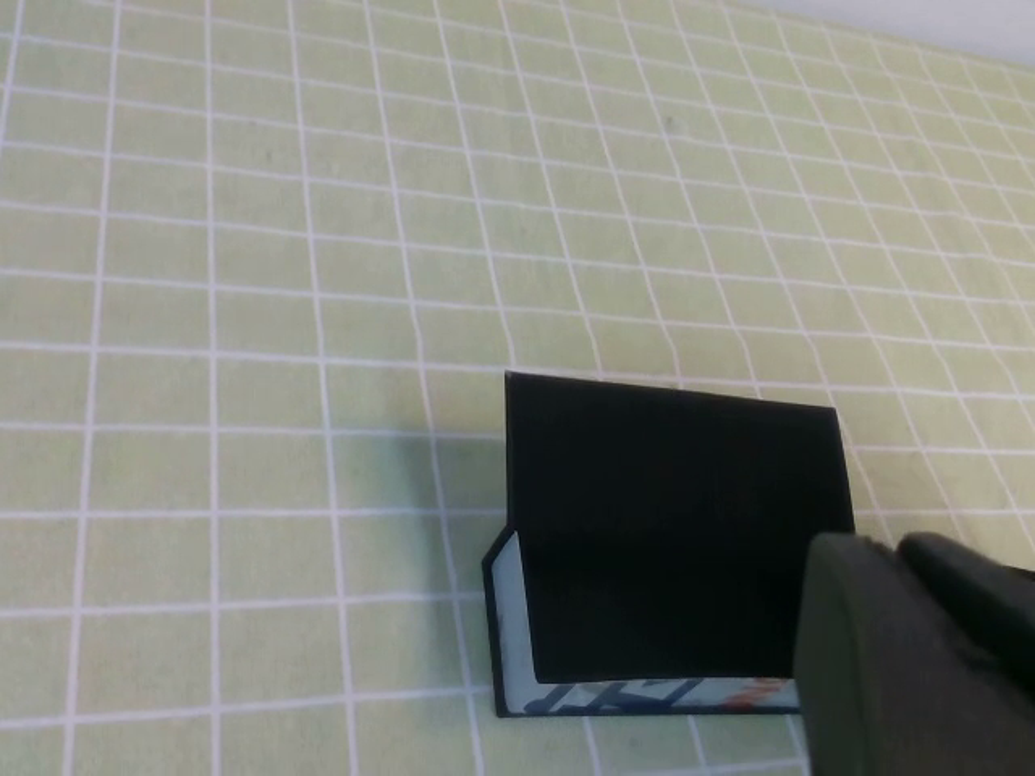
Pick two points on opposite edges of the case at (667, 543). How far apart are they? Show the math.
Physical span ≈ 13.7 cm
Opposite edges: (649, 713), (684, 392)
Span in pixels = sqrt((684 - 649)^2 + (713 - 392)^2) = 323 px
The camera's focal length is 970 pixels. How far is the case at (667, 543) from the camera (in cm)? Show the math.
Distance from the camera = focal length * physical span / span in pixels = 970 * 13.7 / 323 = 41.1 cm
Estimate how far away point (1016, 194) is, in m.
0.73
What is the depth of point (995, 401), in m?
0.58
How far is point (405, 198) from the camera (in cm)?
54.3
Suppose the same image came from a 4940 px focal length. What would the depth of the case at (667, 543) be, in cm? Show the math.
Distance from the camera = focal length * physical span / span in pixels = 4940 * 13.7 / 323 = 209.5 cm
